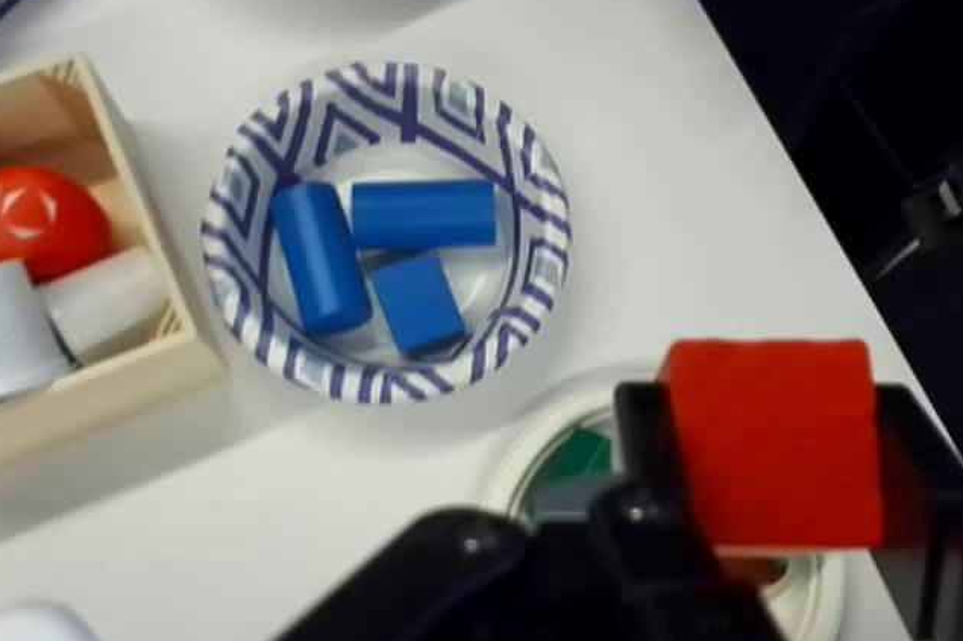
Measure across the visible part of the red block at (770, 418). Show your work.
Actual size ≈ 2.9 cm
Edge pixels: (765, 343), (779, 552)
Size in the image = √((779 - 765)² + (552 - 343)²) = 209 px
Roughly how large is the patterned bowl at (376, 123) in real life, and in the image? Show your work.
Actual size ≈ 14.8 cm
Edge pixels: (223, 168), (556, 301)
Size in the image = √((556 - 223)² + (301 - 168)²) = 359 px
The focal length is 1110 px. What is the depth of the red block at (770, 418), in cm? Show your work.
Depth = focal length · actual size / size in the image = 1110 · 2.9 / 209 = 15.4 cm
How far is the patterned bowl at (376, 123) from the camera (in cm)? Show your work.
Depth = focal length · actual size / size in the image = 1110 · 14.8 / 359 = 45.8 cm
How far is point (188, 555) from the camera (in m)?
0.45
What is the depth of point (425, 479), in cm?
46.7
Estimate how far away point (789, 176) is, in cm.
52.3
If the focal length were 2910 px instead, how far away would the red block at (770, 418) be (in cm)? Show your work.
Depth = focal length · actual size / size in the image = 2910 · 2.9 / 209 = 40.4 cm
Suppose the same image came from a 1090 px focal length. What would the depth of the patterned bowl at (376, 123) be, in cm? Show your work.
Depth = focal length · actual size / size in the image = 1090 · 14.8 / 359 = 44.9 cm
